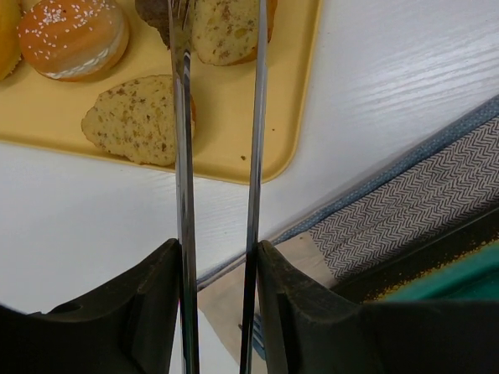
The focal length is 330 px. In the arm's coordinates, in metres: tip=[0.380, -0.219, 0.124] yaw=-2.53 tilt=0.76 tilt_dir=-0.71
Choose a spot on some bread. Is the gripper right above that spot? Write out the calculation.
Bread: pixel (222, 33)
Going straight down, the gripper lands at: (256, 206)
Gap right in the picture ≈ -0.016 m
Gap up in the picture ≈ 0.114 m
Picture right, in the arm's axes = (cos(yaw), sin(yaw)) = (cos(-2.53), sin(-2.53)) = (-0.819, -0.574)
Picture up, in the arm's axes = (-sin(yaw), cos(yaw)) = (0.574, -0.819)
Move = gap right × picture right + gap up × picture up = -0.016 × (-0.819, -0.574) + 0.114 × (0.574, -0.819) = (0.079, -0.084) m
Goal = tip + move = (0.380, -0.219) + (0.079, -0.084) = (0.459, -0.303) m
Length of the move = √(0.079² + (-0.084)²) = 0.115 m
Lined up (within 0.02 m)? 0.115 ≥ 0.02, so no
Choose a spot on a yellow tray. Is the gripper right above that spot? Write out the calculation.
Yellow tray: pixel (239, 151)
Going straight down, the gripper lands at: (256, 206)
Gap right in the picture ≈ -0.013 m
Gap up in the picture ≈ 0.041 m
Picture right, in the arm's axes = (cos(yaw), sin(yaw)) = (cos(-2.53), sin(-2.53)) = (-0.819, -0.574)
Picture up, in the arm's axes = (-sin(yaw), cos(yaw)) = (0.574, -0.819)
Move = gap right × picture right + gap up × picture up = -0.013 × (-0.819, -0.574) + 0.041 × (0.574, -0.819) = (0.034, -0.026) m
Goal = tip + move = (0.380, -0.219) + (0.034, -0.026) = (0.414, -0.245) m
Length of the move = √(0.034² + (-0.026)²) = 0.043 m
Lined up (within 0.02 m)? 0.043 ≥ 0.02, so no
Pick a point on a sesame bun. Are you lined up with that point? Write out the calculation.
Sesame bun: pixel (71, 38)
Going straight down, the gripper lands at: (256, 206)
Gap right in the picture ≈ -0.114 m
Gap up in the picture ≈ 0.116 m
Picture right, in the arm's axes = (cos(yaw), sin(yaw)) = (cos(-2.53), sin(-2.53)) = (-0.819, -0.574)
Picture up, in the arm's axes = (-sin(yaw), cos(yaw)) = (0.574, -0.819)
Move = gap right × picture right + gap up × picture up = -0.114 × (-0.819, -0.574) + 0.116 × (0.574, -0.819) = (0.160, -0.030) m
Goal = tip + move = (0.380, -0.219) + (0.160, -0.030) = (0.540, -0.249) m
Length of the move = √(0.160² + (-0.030)²) = 0.163 m
Lined up (within 0.02 m)? 0.163 ≥ 0.02, so no
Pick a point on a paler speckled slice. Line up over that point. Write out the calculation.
Paler speckled slice: pixel (135, 117)
Going straight down, the gripper lands at: (256, 206)
Gap right in the picture ≈ -0.085 m
Gap up in the picture ≈ 0.066 m
Picture right, in the arm's axes = (cos(yaw), sin(yaw)) = (cos(-2.53), sin(-2.53)) = (-0.819, -0.574)
Picture up, in the arm's axes = (-sin(yaw), cos(yaw)) = (0.574, -0.819)
Move = gap right × picture right + gap up × picture up = -0.085 × (-0.819, -0.574) + 0.066 × (0.574, -0.819) = (0.107, -0.005) m
Goal = tip + move = (0.380, -0.219) + (0.107, -0.005) = (0.487, -0.224) m
Length of the move = √(0.107² + (-0.005)²) = 0.107 m
Already lined up (within 0.02 m)? 0.107 ≥ 0.02, so no
